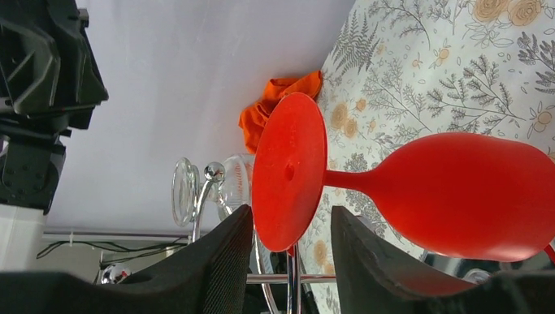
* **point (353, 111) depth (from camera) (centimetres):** 52.9
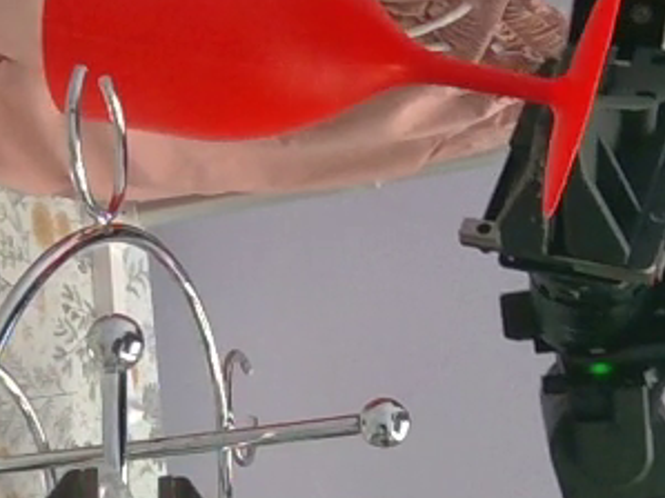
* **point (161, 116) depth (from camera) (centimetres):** 31.6
